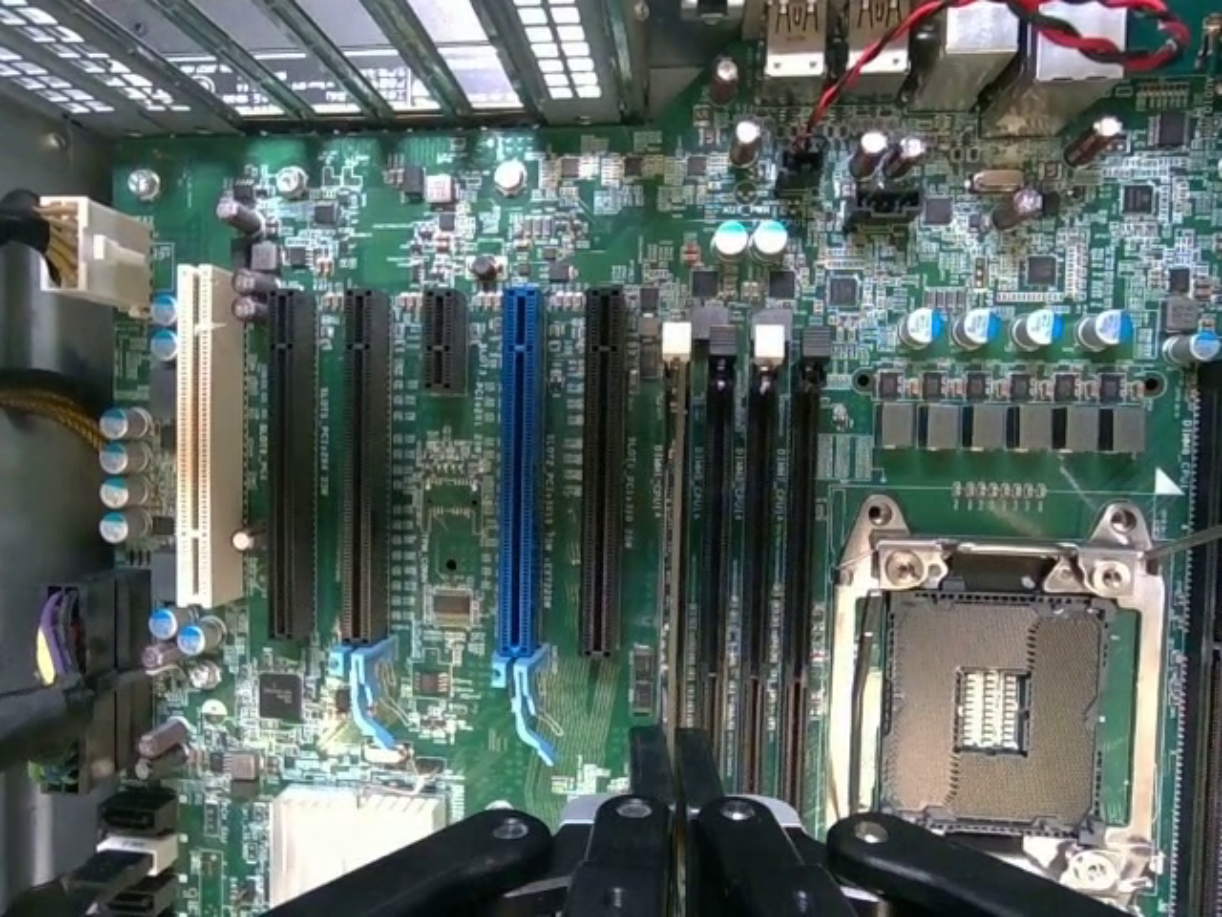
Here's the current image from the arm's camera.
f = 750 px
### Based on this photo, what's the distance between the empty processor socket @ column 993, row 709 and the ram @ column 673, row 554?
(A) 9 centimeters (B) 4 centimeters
A

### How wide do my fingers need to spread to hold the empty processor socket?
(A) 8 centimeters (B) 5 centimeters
B

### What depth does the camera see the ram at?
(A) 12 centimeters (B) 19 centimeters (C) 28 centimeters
B

